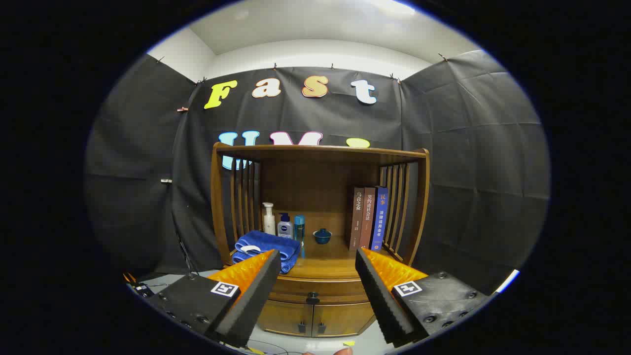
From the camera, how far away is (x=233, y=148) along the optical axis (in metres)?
0.349

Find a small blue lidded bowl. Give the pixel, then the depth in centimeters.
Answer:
(322, 236), 57.8 centimeters

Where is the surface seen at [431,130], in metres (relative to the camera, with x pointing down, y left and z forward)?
(-0.395, -0.723, 0.810)

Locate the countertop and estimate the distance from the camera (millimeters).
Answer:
(328, 264), 438 millimeters

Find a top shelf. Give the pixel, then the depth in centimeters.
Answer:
(320,150), 35.3 centimeters

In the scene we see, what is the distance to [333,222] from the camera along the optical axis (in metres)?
0.681

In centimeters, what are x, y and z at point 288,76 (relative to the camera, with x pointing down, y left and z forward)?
(-97.7, 24.5, 99.3)

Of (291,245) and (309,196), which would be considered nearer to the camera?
(291,245)

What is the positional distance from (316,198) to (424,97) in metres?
1.121

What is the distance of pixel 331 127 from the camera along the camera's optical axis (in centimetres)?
100.6

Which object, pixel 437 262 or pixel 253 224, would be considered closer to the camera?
pixel 253 224

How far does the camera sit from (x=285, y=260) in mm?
383

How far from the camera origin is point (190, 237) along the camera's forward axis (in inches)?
36.96

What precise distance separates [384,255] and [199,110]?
1.644 metres

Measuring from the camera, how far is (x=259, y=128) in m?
0.979

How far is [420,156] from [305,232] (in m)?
0.566

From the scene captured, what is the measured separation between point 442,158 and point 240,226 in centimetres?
107.6

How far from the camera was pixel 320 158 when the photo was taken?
19.52 inches

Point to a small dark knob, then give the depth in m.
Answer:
(312, 298), 0.337 m

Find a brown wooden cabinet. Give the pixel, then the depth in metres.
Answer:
(315,217), 0.681 metres

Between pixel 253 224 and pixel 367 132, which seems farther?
pixel 367 132

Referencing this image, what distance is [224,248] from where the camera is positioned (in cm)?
35.8
